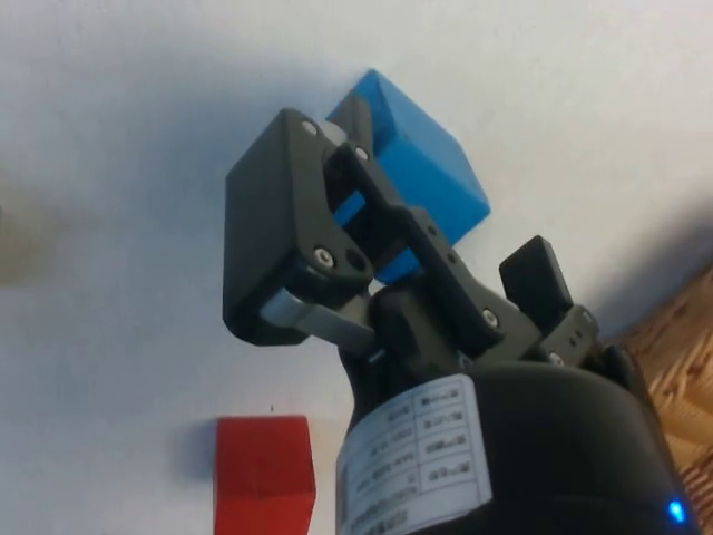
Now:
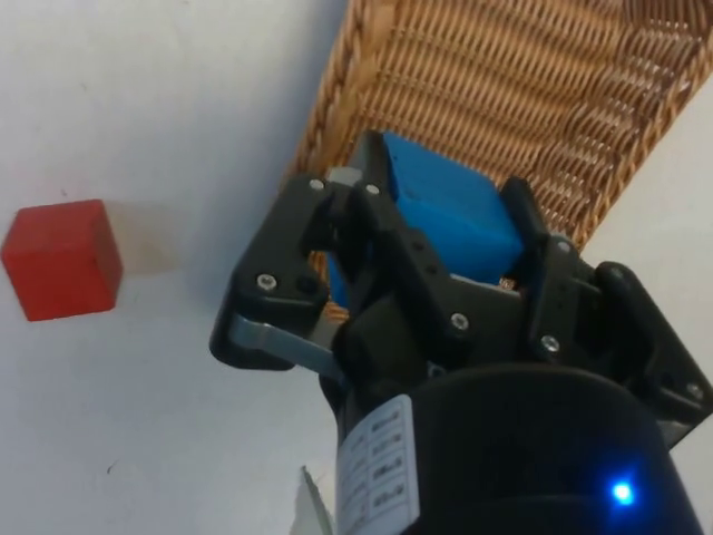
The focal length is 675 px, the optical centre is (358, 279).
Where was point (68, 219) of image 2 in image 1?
[280, 445]
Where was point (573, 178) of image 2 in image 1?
out of view
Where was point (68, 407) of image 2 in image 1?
out of view
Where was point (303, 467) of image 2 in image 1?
out of view
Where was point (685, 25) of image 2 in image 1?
out of view
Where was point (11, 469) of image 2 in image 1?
out of view
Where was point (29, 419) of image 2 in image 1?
out of view
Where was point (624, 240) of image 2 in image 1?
out of view
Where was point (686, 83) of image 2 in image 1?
out of view
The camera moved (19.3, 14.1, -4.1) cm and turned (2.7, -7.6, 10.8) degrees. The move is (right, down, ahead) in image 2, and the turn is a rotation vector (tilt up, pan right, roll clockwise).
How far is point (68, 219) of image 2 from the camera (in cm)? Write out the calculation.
In image 1: (280, 445)
Lens distortion: small
With the camera's turn undone = (280, 445) rotated by (-2.7, 7.6, -10.8) degrees = (405, 482)
Parallax in x = 405 - 68 = 337 px
Pixels from centre = 405 - 358 = 47 px
Depth = (focal length × move right - pixels from centre × move ahead) / parallax = (675 × 19.3 - 47 × (-4.1)) / 337 = (13027.5 - (-192.7)) / 337 = 13220.2 / 337 = 39.2 cm
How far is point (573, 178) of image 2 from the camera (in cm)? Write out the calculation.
In image 1: out of view, so can't triangulate
Estimated depth ≈ 41.5 cm
